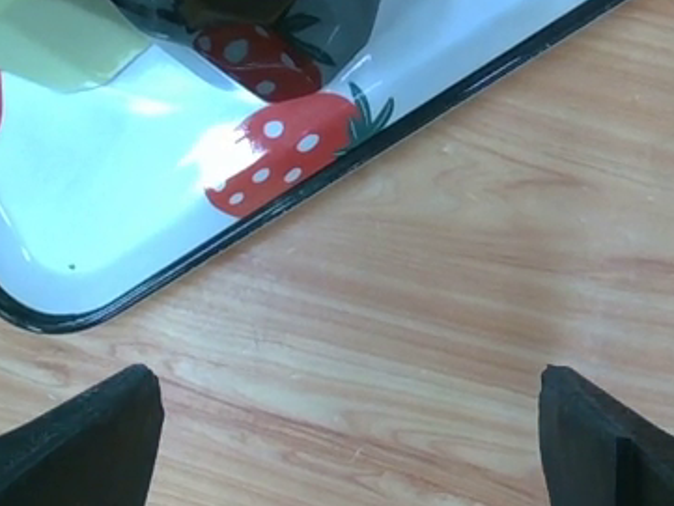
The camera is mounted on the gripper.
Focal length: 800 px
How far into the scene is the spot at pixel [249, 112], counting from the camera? 319 mm.
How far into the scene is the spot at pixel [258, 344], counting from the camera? 323 mm.
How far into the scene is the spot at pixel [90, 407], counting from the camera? 119 mm.
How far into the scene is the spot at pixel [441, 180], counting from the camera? 307 mm.
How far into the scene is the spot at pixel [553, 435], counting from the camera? 134 mm.
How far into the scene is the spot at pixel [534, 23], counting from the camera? 291 mm.
